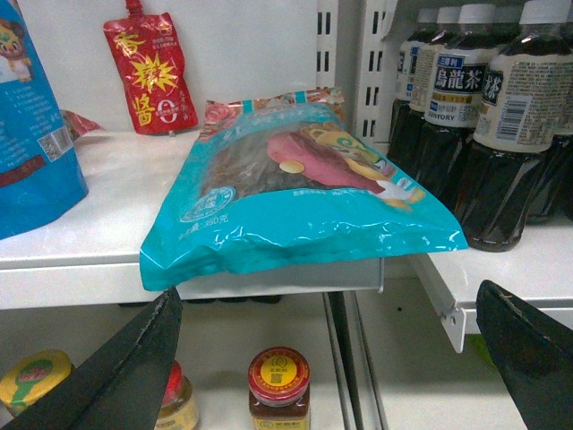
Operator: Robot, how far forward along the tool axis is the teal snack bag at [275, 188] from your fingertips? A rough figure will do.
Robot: ~16 cm.
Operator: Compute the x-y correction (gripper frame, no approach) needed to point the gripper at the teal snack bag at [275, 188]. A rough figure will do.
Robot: Left: 2 cm and down: 4 cm.
